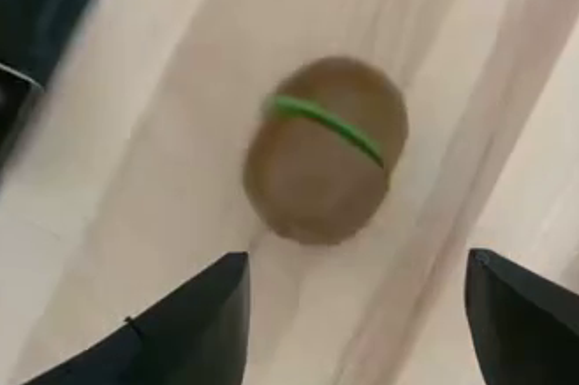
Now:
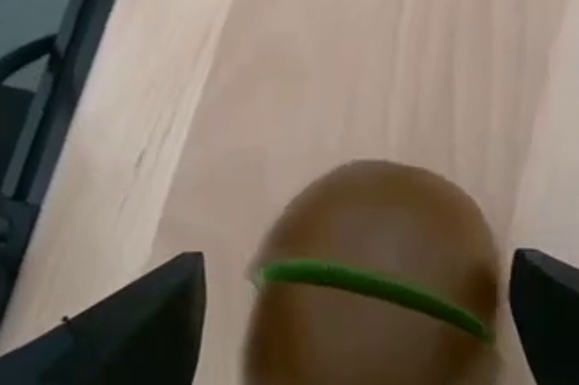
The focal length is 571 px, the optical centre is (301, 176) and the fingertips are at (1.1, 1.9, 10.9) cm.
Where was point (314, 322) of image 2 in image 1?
[301, 142]
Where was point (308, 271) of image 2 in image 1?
[304, 110]
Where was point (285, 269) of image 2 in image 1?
[289, 106]
